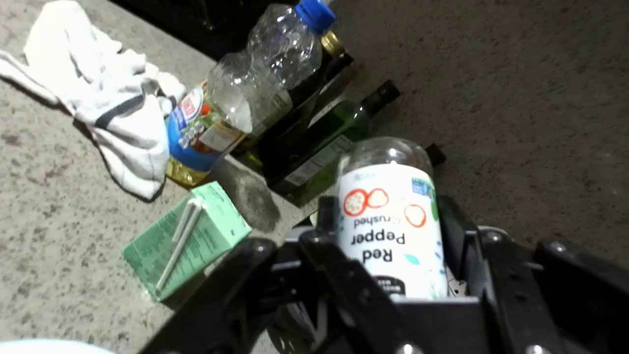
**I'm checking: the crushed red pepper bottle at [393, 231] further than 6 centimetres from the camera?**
Yep

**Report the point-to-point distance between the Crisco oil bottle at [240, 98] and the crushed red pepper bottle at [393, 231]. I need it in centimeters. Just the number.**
32.8

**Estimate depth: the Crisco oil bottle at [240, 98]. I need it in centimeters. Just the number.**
42.1

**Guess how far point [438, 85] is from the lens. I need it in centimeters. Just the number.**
60.8

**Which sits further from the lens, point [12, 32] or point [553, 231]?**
point [553, 231]

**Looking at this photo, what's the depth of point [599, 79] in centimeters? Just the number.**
49.4

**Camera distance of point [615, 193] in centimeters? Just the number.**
46.8

